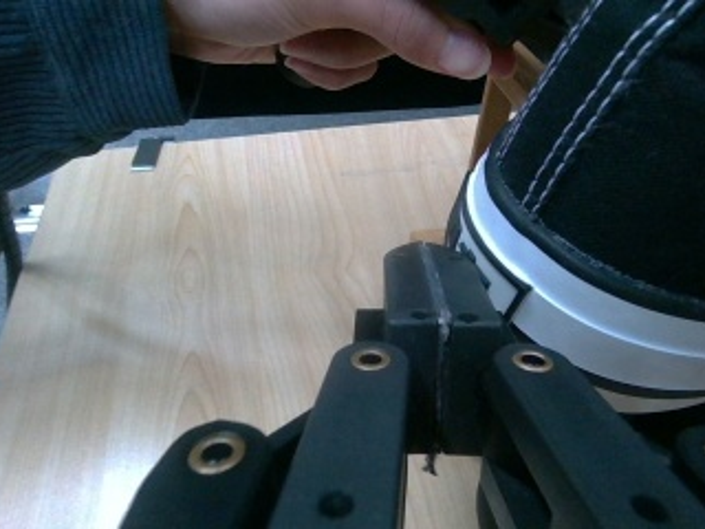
| the spot at (x=523, y=450) distance from viewpoint | 2.5 inches |
| the spot at (x=25, y=272) distance from viewpoint | 14.7 inches |
| the spot at (x=395, y=31) distance from viewpoint | 6.1 inches |
